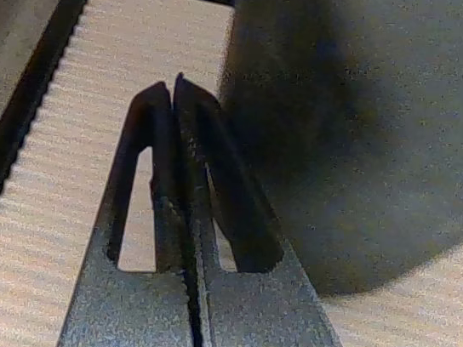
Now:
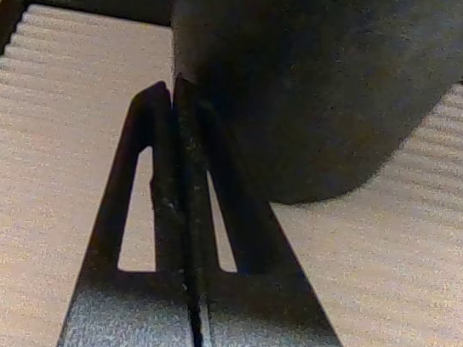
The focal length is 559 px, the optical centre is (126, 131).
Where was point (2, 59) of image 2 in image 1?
[74, 32]
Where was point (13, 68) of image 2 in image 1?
[83, 43]
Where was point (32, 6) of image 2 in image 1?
out of view
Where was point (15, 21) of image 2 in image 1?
out of view
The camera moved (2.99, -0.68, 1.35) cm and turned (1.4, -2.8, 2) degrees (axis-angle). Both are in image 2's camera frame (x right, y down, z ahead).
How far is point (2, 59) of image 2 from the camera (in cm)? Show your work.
Same point in image 1: (74, 32)
Lens distortion: small
Without the rotation = (74, 32) rotated by (-1.4, 2.8, -2) degrees = (98, 48)
Parallax in x = 98 − 2 = 96 px
Pixels from centre = 98 − 126 = -28 px
Depth = (focal length × move right − pixels from centre × move ahead) / parallax = (559 × 2.99 − (-28) × 1.35) / 96 = (1671.41 − (-37.8)) / 96 = 1709.21 / 96 = 17.8 cm
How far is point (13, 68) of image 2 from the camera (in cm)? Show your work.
Same point in image 1: (83, 43)
Lens distortion: small
Without the rotation = (83, 43) rotated by (-1.4, 2.8, -2) degrees = (108, 58)
Parallax in x = 108 − 13 = 95 px
Pixels from centre = 108 − 126 = -18 px
Depth = (focal length × move right − pixels from centre × move ahead) / parallax = (559 × 2.99 − (-18) × 1.35) / 95 = (1671.41 − (-24.3)) / 95 = 1695.71 / 95 = 17.8 cm
